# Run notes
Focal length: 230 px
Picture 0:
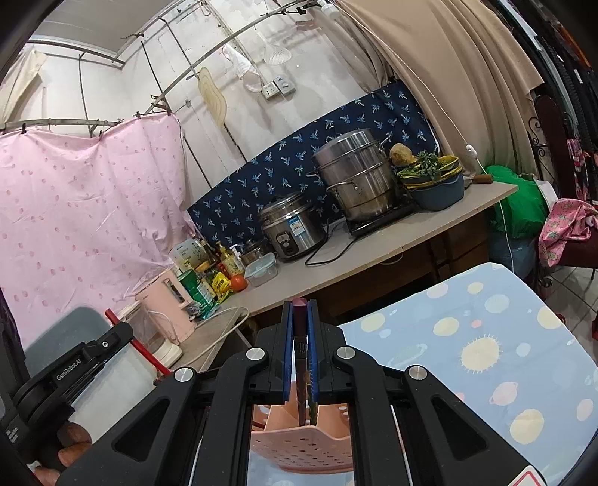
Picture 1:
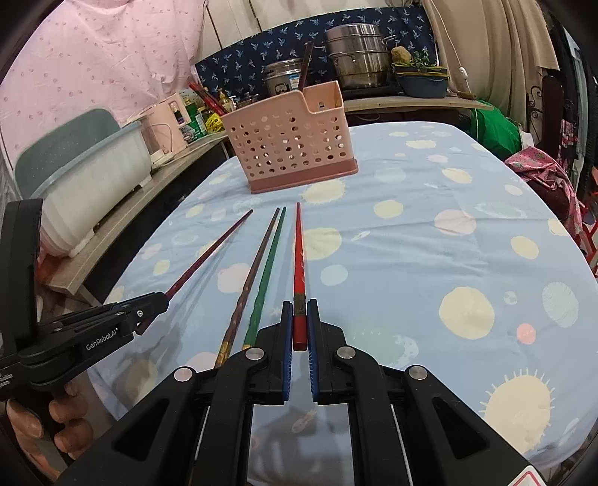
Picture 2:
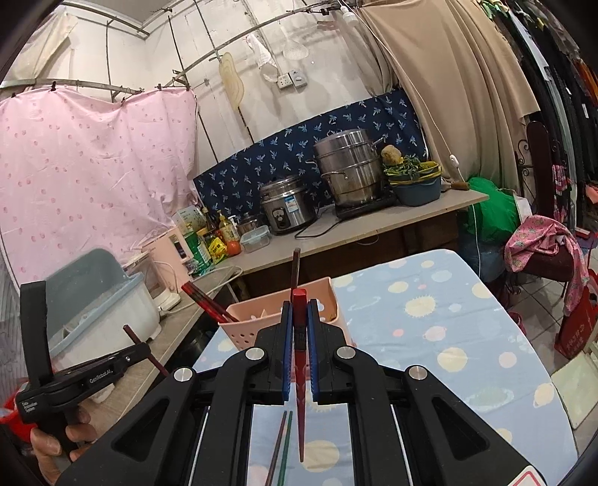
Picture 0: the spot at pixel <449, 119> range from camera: 78 centimetres
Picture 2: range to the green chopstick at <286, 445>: 24 centimetres
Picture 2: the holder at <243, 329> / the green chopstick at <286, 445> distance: 19 centimetres
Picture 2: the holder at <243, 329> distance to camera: 33 centimetres
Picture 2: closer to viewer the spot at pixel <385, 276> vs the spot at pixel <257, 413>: the spot at pixel <257, 413>
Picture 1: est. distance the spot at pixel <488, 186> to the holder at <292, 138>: 29 centimetres
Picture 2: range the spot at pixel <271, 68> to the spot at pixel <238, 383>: 135 centimetres
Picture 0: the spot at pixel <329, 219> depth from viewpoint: 127 centimetres
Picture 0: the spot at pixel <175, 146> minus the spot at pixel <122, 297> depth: 49 centimetres
